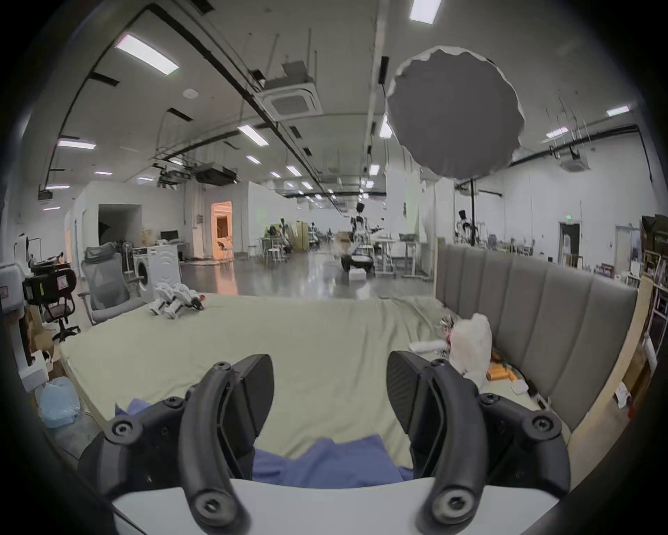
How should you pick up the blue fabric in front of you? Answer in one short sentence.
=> Pinch a raised fold gently and lift it slowly, so the sheet underneath isn't caught too.
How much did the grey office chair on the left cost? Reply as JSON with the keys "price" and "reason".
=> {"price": null, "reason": "The photo doesn't show what the chair cost, so I can't tell."}
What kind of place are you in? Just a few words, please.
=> A large, open indoor workspace
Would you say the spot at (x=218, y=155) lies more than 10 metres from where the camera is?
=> No.
